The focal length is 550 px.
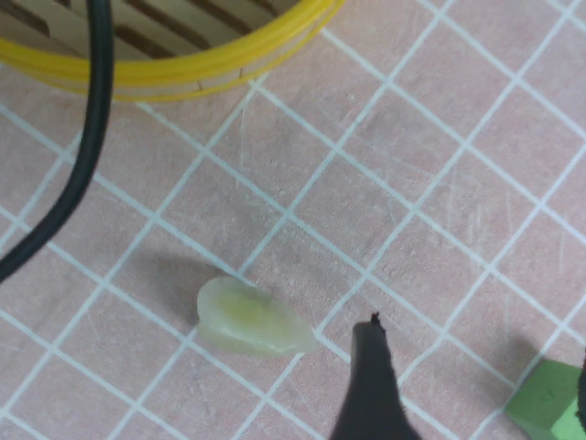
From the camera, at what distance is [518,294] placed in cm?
26.4

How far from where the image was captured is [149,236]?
24.5cm

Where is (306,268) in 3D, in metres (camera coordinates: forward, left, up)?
(0.253, -0.006, -0.022)

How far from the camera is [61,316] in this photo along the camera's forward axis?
9.54 inches

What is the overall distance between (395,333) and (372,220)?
0.055m

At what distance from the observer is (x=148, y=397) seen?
0.250 m

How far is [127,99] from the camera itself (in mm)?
237

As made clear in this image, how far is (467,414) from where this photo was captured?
267 millimetres

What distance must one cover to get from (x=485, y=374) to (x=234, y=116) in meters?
0.168

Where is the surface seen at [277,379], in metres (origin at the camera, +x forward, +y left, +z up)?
(0.256, 0.007, -0.074)

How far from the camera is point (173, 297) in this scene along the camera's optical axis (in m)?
0.248

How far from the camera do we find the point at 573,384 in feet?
0.854

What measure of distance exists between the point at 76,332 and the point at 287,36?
15.7 cm

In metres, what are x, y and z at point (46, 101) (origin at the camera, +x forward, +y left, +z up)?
(0.238, 0.108, 0.052)

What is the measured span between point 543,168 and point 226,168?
0.473 feet

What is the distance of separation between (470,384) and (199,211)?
15.0 cm

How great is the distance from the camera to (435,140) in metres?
0.256

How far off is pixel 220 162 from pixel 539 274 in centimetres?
15.6
